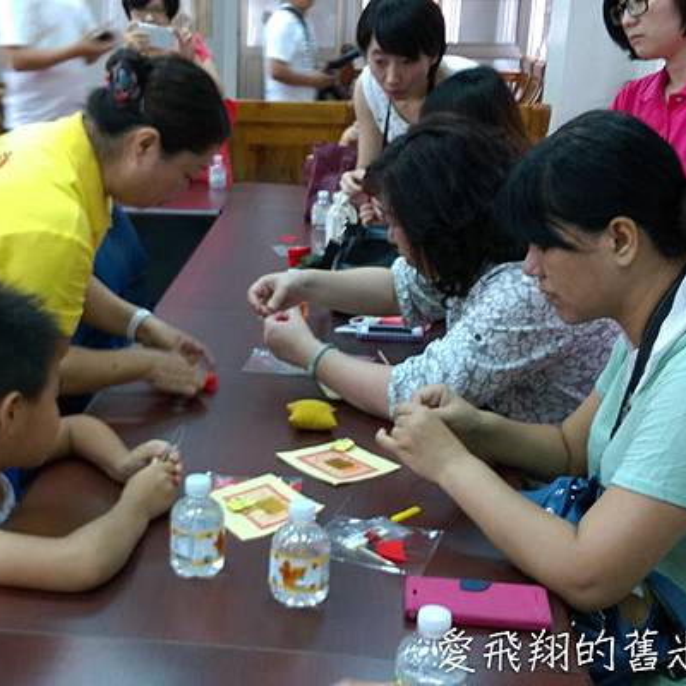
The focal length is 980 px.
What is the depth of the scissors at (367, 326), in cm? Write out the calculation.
Edge pixels: (333, 329), (406, 322)
Physical size across the view ≈ 17.2 cm
Size in the image = √((406 - 333)² + (329 - 322)²) = 73 px
Distance = focal length · physical size / size in the image = 980 · 17.2 / 73 = 230.9 cm
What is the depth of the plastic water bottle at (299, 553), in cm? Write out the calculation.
Edge pixels: (302, 498), (297, 608)
Physical size across the view ≈ 13.4 cm
Size in the image = √((302 - 297)² + (608 - 498)²) = 110 px
Distance = focal length · physical size / size in the image = 980 · 13.4 / 110 = 119.4 cm
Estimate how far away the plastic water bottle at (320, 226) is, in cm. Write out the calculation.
Edge pixels: (322, 190), (317, 255)
Physical size across the view ≈ 22.3 cm
Size in the image = √((322 - 317)² + (255 - 190)²) = 65 px
Distance = focal length · physical size / size in the image = 980 · 22.3 / 65 = 336.2 cm
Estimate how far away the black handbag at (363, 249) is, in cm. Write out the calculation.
Edge pixels: (329, 258), (397, 255)
Physical size across the view ≈ 17.7 cm
Size in the image = √((397 - 329)² + (258 - 255)²) = 68 px
Distance = focal length · physical size / size in the image = 980 · 17.7 / 68 = 255.1 cm
